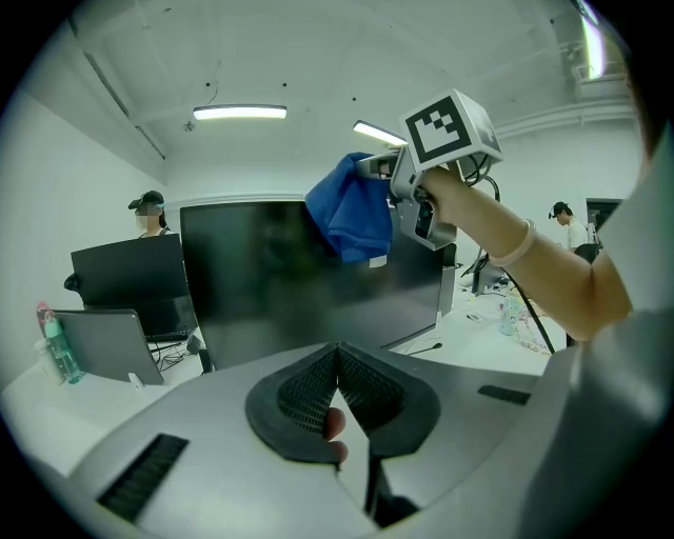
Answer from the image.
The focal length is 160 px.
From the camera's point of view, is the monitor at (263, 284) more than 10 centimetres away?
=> yes
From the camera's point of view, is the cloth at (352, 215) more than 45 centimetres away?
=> no
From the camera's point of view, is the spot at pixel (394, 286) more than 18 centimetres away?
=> yes
